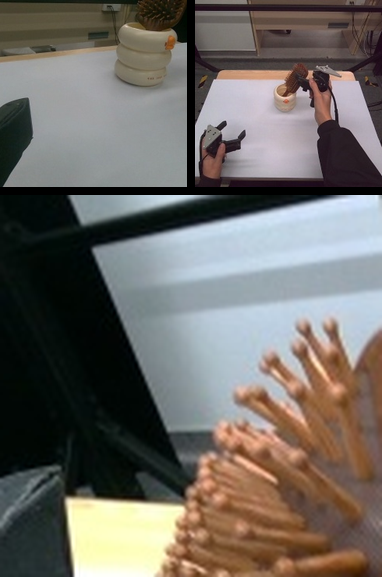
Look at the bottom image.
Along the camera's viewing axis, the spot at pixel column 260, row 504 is 0.1m out.
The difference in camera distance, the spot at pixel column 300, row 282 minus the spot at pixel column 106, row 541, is 0.9m.
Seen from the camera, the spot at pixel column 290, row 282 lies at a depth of 1.4m.
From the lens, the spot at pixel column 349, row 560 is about 0.1m away.
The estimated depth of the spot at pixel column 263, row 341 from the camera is 1.6m.
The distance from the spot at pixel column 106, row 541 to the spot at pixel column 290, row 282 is 1.0m.
